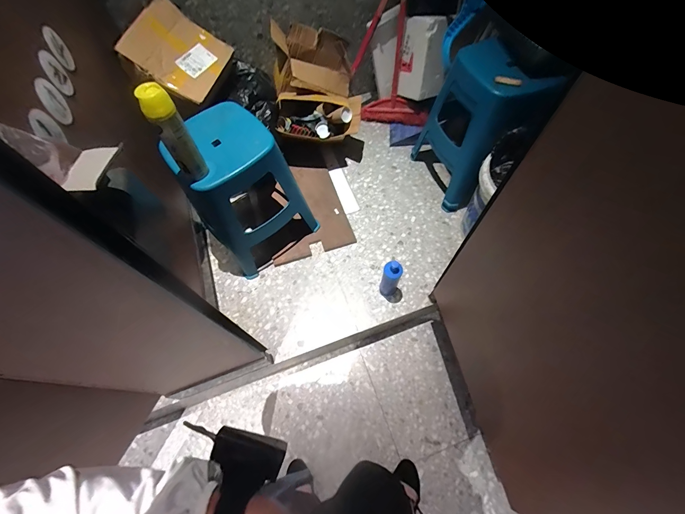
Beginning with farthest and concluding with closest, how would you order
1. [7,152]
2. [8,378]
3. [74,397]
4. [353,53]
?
[353,53], [74,397], [8,378], [7,152]

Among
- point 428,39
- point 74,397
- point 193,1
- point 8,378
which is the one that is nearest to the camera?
point 8,378

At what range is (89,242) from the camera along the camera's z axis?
0.445 metres

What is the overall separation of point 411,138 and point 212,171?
2.938ft

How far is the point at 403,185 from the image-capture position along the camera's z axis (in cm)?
132.9

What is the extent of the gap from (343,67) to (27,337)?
4.468ft

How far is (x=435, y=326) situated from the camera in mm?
1201

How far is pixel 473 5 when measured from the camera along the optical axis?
1036 mm

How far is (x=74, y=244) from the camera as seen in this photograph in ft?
1.404

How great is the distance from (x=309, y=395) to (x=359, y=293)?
1.325 ft

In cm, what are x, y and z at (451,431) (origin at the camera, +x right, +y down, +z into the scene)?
(36.8, 59.0, 105.3)

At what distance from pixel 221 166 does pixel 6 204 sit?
575 millimetres

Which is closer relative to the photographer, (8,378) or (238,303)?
(8,378)

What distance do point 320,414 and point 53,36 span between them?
1198mm

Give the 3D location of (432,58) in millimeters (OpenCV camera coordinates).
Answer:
(358, -791, 1239)

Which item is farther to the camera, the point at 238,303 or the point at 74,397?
the point at 238,303

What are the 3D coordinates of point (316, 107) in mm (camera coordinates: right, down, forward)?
(-105, -590, 1225)

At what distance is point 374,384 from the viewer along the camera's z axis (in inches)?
44.15

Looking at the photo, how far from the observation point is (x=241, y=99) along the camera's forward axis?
3.663ft

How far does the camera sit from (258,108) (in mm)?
1163

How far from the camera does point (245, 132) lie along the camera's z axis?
886mm

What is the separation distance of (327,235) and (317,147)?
40.9 centimetres

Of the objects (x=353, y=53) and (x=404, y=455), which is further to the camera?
(x=353, y=53)
